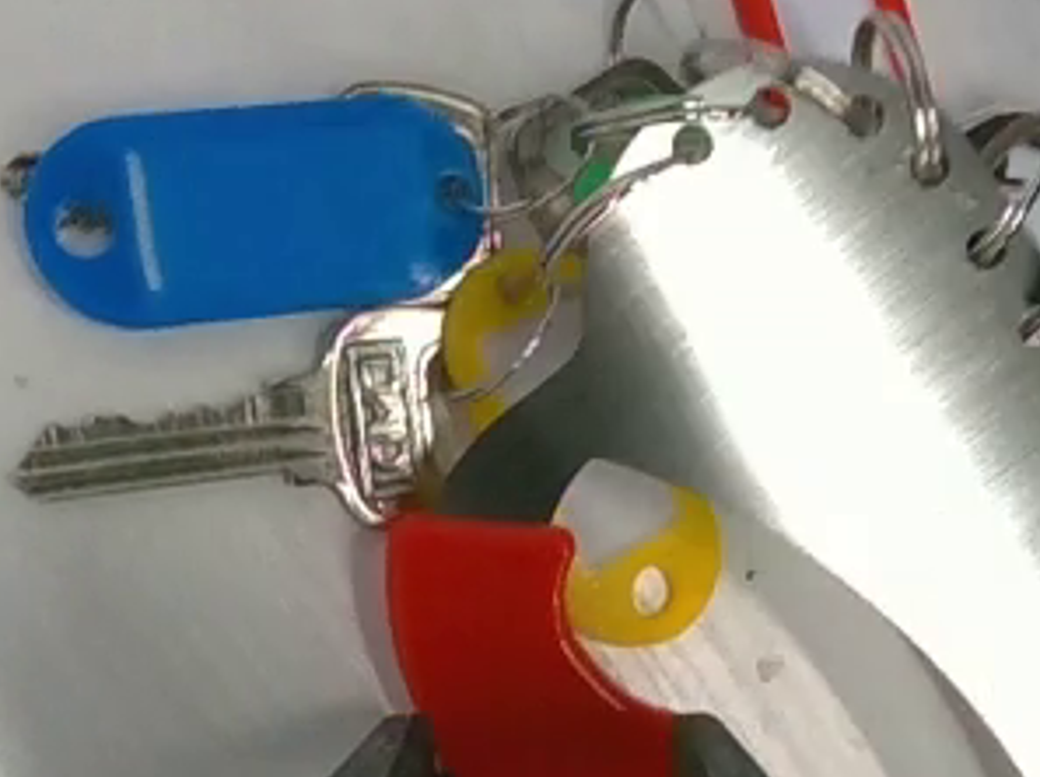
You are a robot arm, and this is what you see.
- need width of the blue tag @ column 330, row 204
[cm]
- 2 centimetres
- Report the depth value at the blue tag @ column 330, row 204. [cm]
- 14 centimetres
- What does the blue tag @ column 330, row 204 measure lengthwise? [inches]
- 2 inches
